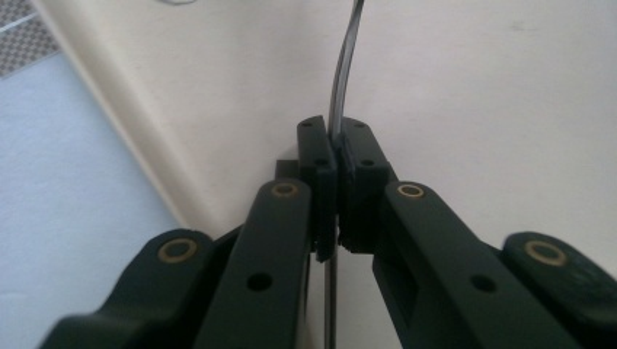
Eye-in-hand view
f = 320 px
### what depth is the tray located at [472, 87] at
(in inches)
5.1

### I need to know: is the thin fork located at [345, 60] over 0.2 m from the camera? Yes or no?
No.

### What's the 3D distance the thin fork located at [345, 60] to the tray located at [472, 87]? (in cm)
5.6

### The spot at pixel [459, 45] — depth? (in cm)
12.7

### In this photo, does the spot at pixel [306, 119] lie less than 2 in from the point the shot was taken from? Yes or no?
No.

